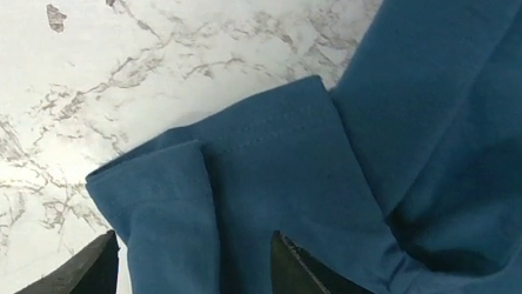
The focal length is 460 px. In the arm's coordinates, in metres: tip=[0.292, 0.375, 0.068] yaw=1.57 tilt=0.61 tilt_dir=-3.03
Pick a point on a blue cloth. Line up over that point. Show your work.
Blue cloth: pixel (425, 178)
Where the gripper would land: (196, 230)
Offset right in the image ≈ 0.079 m
Offset up in the image ≈ 0.019 m
Image right, in the arm's axes = (cos(yaw), sin(yaw)) = (cos(1.57), sin(1.57)) = (0.001, 1.000)
Image up, in the arm's axes = (-sin(yaw), cos(yaw)) = (-1.000, 0.001)
Move = offset right × image right + offset up × image up = 0.079 × (0.001, 1.000) + 0.019 × (-1.000, 0.001) = (-0.019, 0.079) m
Target = tip + move = (0.292, 0.375) + (-0.019, 0.079) = (0.273, 0.454) m
Length of the move = √((-0.019)² + 0.079²) = 0.081 m
Lined up to begin with (within 0.02 m)? 0.081 ≥ 0.02, so no
